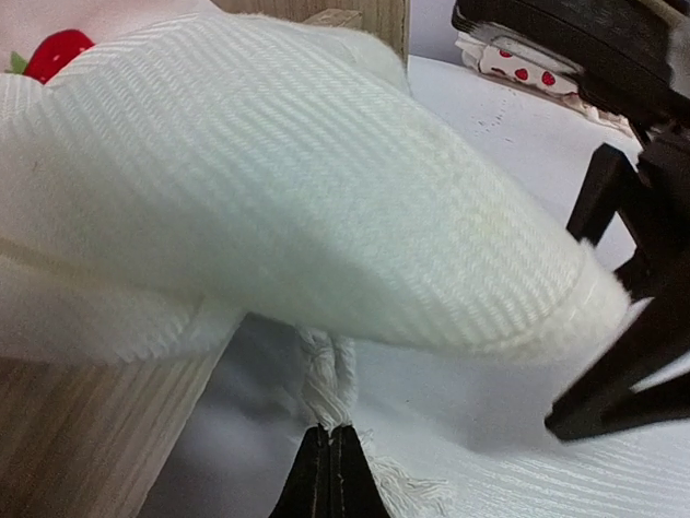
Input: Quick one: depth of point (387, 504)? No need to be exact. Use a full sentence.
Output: The z-distance from the camera to point (387, 504) is 12 cm.
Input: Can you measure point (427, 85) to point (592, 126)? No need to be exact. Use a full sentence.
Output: The distance separating point (427, 85) and point (592, 126) is roughly 19 cm.
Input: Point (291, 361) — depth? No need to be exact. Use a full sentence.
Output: The camera is separated from point (291, 361) by 16 cm.
